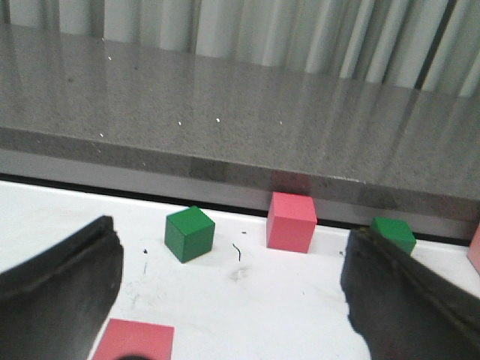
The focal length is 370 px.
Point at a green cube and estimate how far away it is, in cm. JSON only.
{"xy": [189, 229], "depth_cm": 47.1}
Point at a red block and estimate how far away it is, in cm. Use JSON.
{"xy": [292, 217], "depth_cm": 50.6}
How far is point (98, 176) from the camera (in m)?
0.58
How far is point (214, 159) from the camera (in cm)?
54.7
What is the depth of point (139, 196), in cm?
59.5
